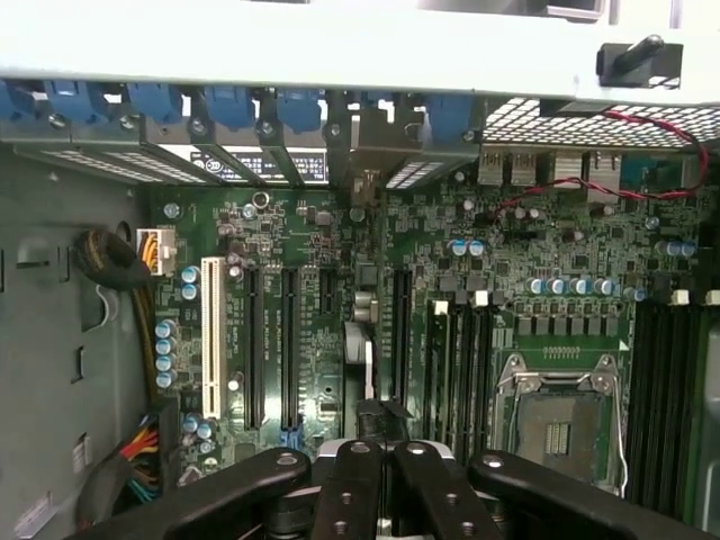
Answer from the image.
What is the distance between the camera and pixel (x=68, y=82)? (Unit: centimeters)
Roughly 11.4 centimeters.
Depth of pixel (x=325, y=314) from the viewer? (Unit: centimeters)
Roughly 24.6 centimeters.
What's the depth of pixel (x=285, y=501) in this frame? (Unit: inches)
Roughly 3.6 inches.
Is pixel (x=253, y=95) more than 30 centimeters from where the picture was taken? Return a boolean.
False
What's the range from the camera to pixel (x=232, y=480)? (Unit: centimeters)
Roughly 9.0 centimeters.
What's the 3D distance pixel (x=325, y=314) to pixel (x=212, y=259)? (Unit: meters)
Roughly 0.067 meters.
